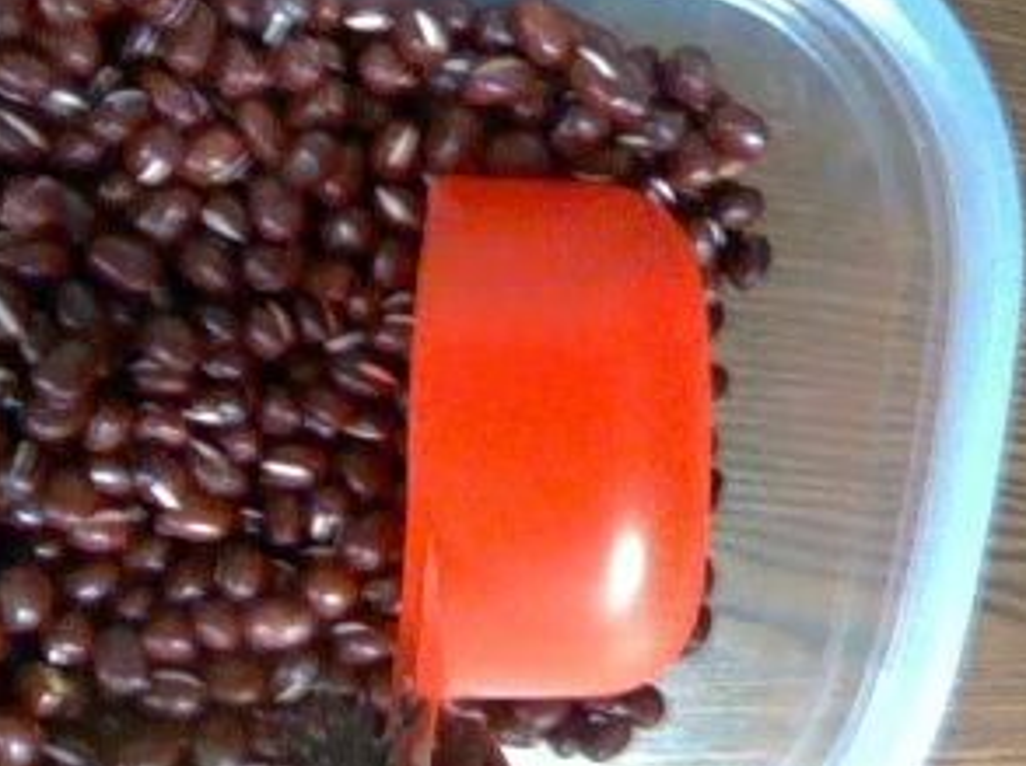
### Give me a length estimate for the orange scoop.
about 2.0in

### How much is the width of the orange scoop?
about 1.1in

